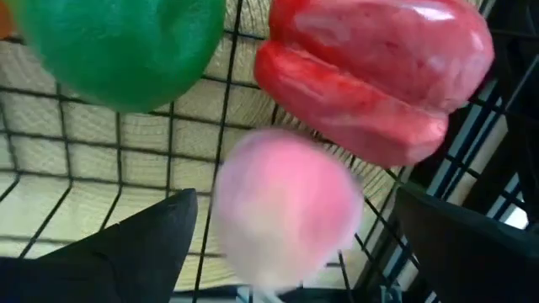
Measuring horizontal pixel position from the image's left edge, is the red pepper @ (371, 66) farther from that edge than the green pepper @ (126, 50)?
Yes
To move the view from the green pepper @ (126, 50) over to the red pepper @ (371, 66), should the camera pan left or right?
Right
